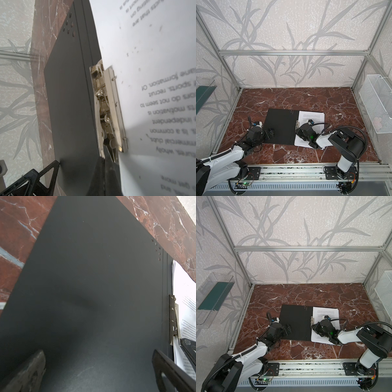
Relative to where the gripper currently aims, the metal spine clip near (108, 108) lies 0.2 inches right and 1.3 inches up.
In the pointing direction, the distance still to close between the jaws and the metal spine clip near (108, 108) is 1.1 inches.
